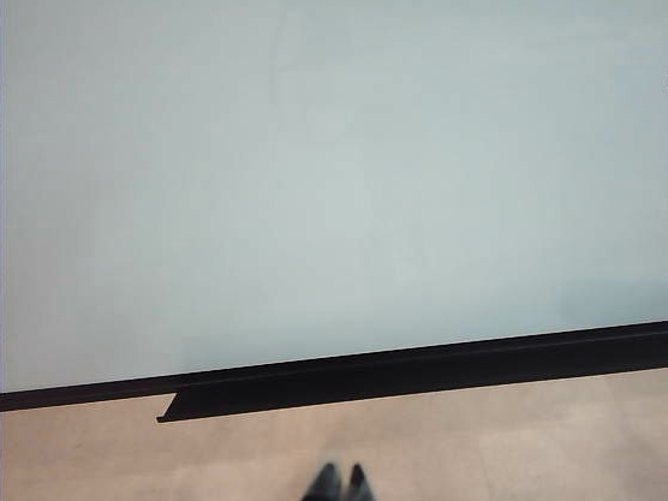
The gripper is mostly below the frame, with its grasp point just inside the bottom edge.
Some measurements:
Query: How far does the arm still need to advance before the fingertips are even with the whiteboard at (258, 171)?
1: 1019 millimeters 2: 629 millimeters 3: 240 millimeters 4: 388 millimeters
Result: 3
Query: Within 40 millimeters, is the end effector aimed at the whiteboard?
1: No 2: Yes
Result: 1
